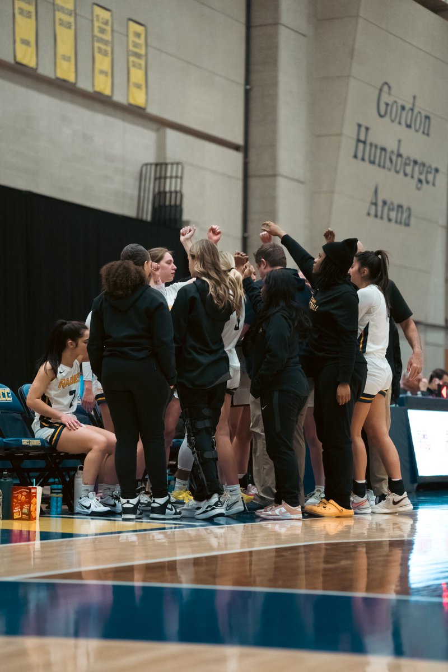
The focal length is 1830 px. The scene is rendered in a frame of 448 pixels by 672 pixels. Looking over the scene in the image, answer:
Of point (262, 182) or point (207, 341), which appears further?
point (262, 182)

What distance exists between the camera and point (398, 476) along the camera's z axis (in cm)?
1251

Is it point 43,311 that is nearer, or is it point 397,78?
point 43,311

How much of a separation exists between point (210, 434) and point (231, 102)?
21.9 m

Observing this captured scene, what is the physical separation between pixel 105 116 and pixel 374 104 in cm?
935

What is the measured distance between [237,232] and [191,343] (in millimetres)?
21980

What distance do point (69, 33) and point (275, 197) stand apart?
27.2 feet

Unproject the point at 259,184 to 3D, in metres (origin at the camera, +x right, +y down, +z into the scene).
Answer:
(0.65, -2.78, 33.47)

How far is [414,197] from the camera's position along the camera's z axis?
3981 centimetres

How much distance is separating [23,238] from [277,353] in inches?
555

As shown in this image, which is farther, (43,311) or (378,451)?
(43,311)

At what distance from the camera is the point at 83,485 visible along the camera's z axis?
1187 centimetres

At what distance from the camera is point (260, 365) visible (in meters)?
11.7

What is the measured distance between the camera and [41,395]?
477 inches

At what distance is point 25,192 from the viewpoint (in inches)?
973

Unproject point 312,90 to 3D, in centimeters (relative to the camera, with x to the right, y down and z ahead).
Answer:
(170, -471, 3503)

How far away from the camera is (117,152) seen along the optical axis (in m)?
28.6

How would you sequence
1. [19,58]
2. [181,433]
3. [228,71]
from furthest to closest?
[228,71] > [19,58] > [181,433]

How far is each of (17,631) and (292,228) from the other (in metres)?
29.1

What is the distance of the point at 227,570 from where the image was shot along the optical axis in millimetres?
7129

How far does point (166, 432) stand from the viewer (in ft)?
41.7

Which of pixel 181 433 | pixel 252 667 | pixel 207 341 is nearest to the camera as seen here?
pixel 252 667

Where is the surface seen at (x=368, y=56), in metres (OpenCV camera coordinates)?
(2.79, -5.39, 35.22)
